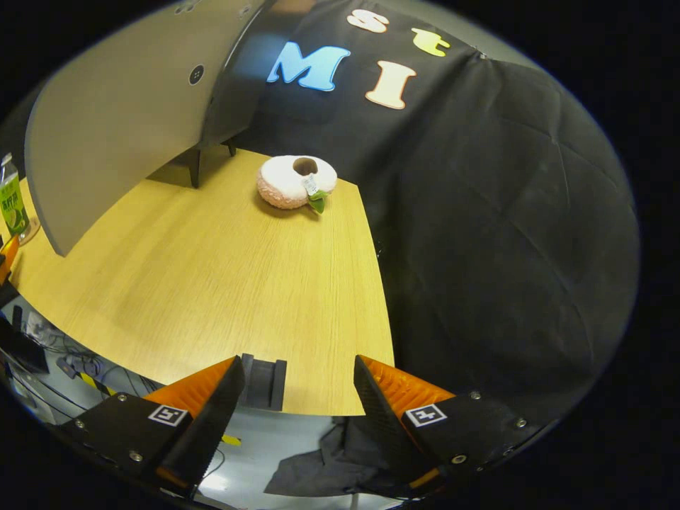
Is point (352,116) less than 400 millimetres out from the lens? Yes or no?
No
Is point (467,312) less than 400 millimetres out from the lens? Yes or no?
No
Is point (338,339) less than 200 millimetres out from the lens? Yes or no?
No
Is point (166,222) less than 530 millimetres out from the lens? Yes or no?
Yes
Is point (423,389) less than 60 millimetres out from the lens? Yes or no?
No
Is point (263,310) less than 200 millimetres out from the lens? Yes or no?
No
